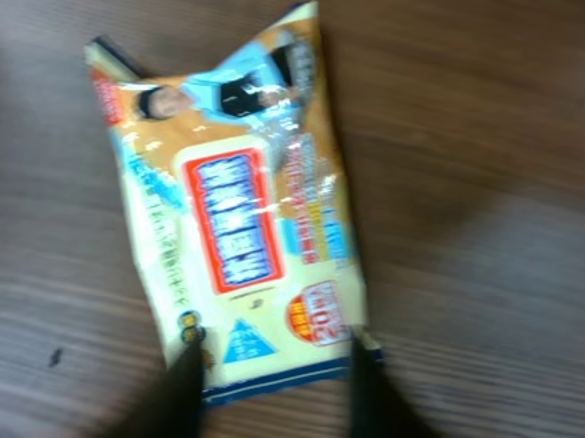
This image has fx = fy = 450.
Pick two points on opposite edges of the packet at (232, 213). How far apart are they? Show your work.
Actual size ≈ 19.4 cm
Edge pixels: (208, 71), (263, 392)
Size in pixels = √((263 - 208)² + (392 - 71)²) = 326 px
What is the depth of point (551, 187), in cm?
29.9
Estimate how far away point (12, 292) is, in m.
0.278
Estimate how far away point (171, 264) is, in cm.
25.1
